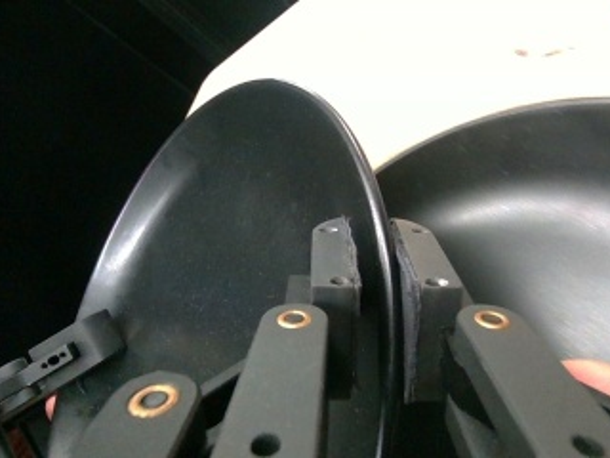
Prompt: How far is the point at x=498, y=208 from me, looking through this camera, in millimeters?
Response: 154

Prompt: Along the viewing direction, how far away is the point at x=248, y=214, in millimeters?
Response: 191

Prompt: How far is the point at x=183, y=350 from the point at x=384, y=270, in millimeters?
Response: 142

Prompt: Is the distance from the camera to the point at x=105, y=388 greater than the distance to the point at x=254, y=275?
Response: yep

Prompt: Find the distance between the point at x=218, y=254 and the camera. Give it in millimeters.
Response: 200

Prompt: What's the distance between the point at x=218, y=254 and the point at x=105, y=388, in millimeters?
Response: 92

